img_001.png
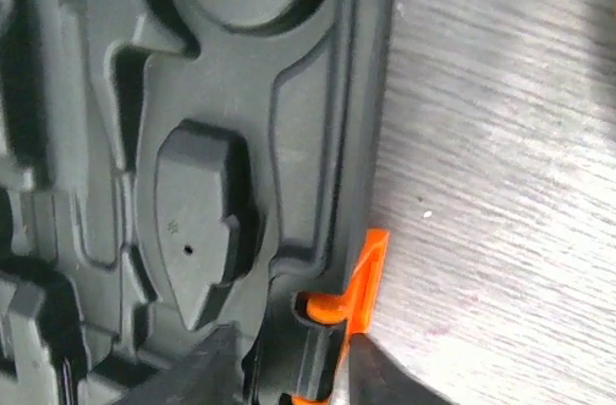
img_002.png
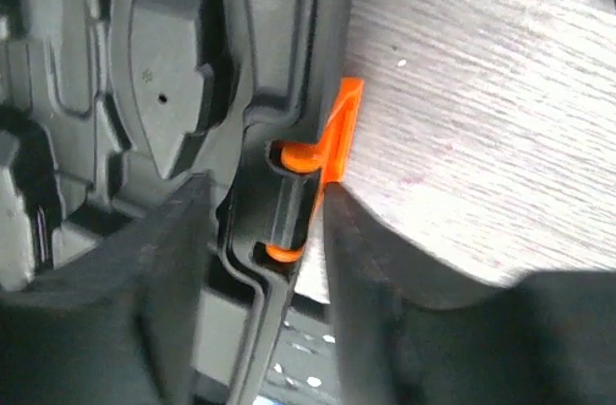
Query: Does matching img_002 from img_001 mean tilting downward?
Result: yes
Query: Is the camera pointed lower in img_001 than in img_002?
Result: no
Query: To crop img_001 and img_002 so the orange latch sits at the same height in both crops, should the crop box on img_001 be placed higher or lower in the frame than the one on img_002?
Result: lower
